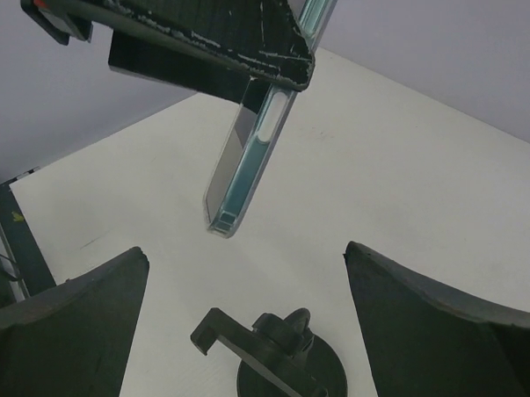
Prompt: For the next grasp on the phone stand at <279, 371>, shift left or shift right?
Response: right

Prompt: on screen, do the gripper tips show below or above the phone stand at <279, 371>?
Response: above

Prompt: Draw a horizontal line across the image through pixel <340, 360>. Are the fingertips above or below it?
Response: above

